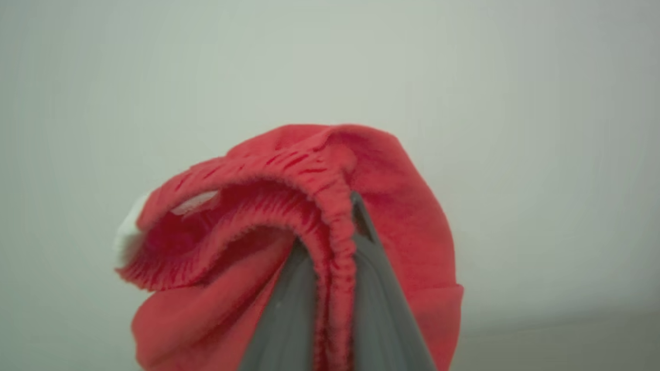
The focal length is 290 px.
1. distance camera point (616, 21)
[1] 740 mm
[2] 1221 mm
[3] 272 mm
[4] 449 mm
4
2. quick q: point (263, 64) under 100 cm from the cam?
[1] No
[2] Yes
2
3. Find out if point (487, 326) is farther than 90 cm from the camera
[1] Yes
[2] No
2
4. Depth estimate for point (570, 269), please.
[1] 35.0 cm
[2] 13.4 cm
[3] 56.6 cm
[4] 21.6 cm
3
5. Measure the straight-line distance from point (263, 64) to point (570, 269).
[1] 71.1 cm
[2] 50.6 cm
1
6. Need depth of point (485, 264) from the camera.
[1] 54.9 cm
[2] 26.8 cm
1
